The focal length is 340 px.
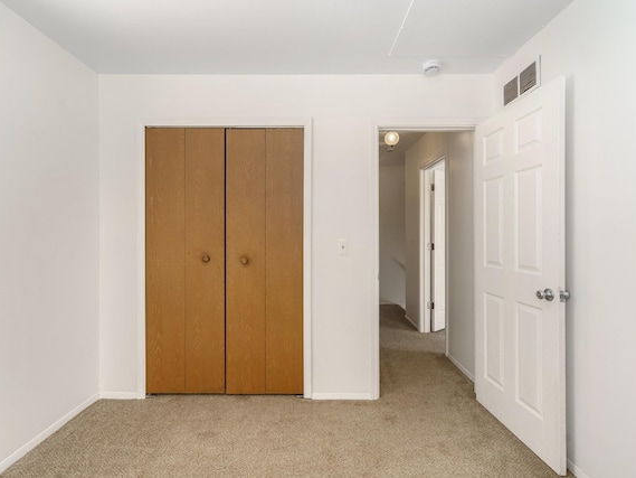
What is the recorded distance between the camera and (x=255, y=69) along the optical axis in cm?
235

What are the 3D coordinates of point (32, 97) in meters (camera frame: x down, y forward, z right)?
(-0.79, 1.86, -1.61)

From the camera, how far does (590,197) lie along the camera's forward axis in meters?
1.62

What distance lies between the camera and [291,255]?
2.44 m

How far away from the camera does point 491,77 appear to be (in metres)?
2.46

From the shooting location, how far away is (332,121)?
2.43 m

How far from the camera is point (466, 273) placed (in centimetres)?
295

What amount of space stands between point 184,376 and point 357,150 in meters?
2.06

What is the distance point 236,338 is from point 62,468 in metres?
1.13

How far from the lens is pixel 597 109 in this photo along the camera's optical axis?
1581mm

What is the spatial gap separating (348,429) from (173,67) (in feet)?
8.64

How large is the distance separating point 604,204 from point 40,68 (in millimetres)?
3021

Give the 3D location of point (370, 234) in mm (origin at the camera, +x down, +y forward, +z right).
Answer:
(-33, 2427, 372)

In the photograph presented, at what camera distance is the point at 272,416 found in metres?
2.18

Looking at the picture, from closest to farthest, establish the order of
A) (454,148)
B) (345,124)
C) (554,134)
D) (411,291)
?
(554,134)
(345,124)
(454,148)
(411,291)

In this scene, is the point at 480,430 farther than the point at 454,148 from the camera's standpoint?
No

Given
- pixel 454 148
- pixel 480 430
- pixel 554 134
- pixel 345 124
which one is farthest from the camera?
pixel 454 148

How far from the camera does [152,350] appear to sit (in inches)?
95.4

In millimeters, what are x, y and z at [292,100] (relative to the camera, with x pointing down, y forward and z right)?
(-1002, 2435, -190)

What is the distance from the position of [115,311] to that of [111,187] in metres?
0.90

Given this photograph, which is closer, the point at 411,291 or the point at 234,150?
the point at 234,150

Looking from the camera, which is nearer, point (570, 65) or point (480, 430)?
point (570, 65)

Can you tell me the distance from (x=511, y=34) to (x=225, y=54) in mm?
1720
